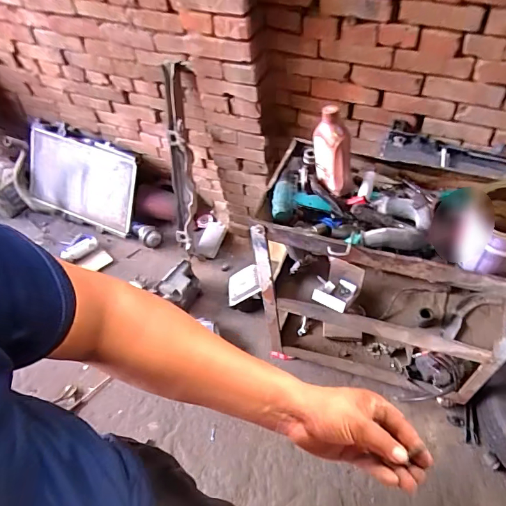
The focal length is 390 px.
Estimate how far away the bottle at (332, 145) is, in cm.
106.0
